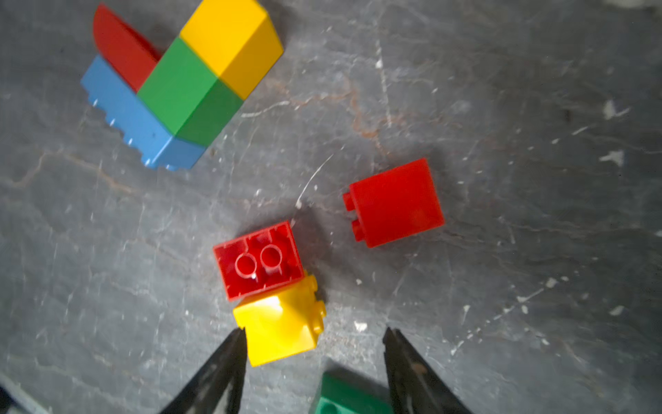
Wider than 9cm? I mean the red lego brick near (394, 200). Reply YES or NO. NO.
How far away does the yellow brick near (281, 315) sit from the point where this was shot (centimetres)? 12.4cm.
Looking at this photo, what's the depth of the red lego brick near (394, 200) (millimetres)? 113mm.
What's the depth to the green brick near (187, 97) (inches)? 4.9in.
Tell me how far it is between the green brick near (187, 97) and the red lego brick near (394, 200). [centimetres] 11.9cm.
